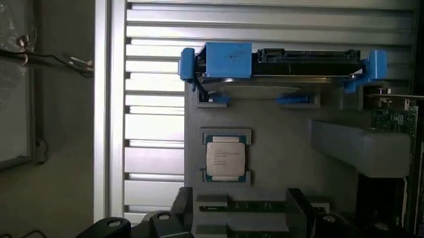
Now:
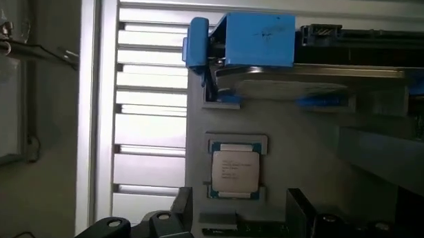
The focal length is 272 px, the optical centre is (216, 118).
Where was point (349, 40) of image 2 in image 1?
[289, 58]
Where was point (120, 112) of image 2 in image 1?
[129, 112]
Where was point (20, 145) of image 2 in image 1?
[29, 147]
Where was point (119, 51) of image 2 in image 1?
[127, 61]
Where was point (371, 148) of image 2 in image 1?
[330, 136]
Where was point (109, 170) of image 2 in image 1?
[121, 161]
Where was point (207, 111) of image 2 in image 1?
[201, 110]
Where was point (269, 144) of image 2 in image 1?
[253, 136]
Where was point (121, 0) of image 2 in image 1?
[128, 19]
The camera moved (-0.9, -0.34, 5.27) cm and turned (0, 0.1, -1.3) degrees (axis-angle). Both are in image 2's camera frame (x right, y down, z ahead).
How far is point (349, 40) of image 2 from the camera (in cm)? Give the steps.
Match in image 1: (289, 58)
Lens distortion: small
With the camera's turn undone = (289, 58) rotated by (0, -0.1, 1.3) degrees = (290, 60)
Disparity in x = 290 - 349 = -59 px
Pixels from centre = 290 - 216 = 74 px
Depth = (focal length × move right - pixels from centre × move ahead) / disparity = (272 × (-0.9) - 74 × 5.27) / (-59) = (-244.8 - 389.98) / (-59) = -634.78 / (-59) = 10.8 cm
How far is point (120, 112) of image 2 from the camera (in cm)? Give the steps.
Match in image 1: (129, 112)
Lens distortion: small
With the camera's turn undone = (129, 112) rotated by (0, -0.1, 1.3) degrees = (129, 110)
Disparity in x = 129 - 120 = 9 px, too small to triangulate
Estimated depth ≈ 26.8 cm
